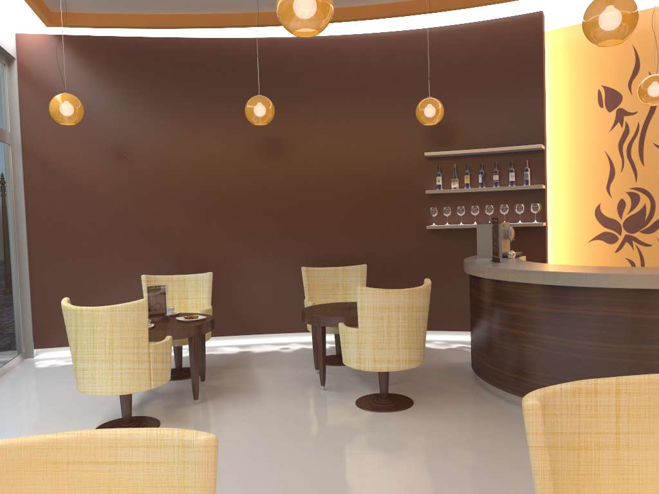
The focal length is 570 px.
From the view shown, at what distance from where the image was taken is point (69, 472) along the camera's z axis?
4.93 feet

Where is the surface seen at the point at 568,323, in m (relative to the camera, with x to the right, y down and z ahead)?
(1.72, 0.55, 4.11)

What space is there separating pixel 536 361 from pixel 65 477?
3.63m

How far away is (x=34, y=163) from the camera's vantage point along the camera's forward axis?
22.0 ft

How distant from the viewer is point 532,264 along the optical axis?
470cm

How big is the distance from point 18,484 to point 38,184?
604 cm

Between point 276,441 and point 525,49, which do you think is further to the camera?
point 525,49

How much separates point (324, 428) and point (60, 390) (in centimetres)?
277

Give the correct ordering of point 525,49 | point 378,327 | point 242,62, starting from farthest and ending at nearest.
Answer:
1. point 242,62
2. point 525,49
3. point 378,327

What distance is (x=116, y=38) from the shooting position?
22.4 feet

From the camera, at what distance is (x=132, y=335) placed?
3959 millimetres

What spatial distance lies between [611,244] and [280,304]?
13.4 feet

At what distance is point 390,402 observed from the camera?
183 inches

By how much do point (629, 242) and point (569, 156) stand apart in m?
1.25

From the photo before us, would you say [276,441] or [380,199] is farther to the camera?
[380,199]

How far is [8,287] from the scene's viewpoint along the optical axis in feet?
20.6

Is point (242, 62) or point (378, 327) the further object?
point (242, 62)

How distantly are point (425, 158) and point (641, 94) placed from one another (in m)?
2.43

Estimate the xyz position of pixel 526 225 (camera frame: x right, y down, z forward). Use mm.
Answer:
(2216, -242, 6412)

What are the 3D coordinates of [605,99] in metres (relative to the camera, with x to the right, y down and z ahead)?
(3.29, -1.76, 6.81)

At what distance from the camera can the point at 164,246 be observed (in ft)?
23.0

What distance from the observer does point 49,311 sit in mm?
6803

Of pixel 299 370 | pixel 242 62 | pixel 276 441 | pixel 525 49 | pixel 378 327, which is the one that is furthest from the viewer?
pixel 242 62
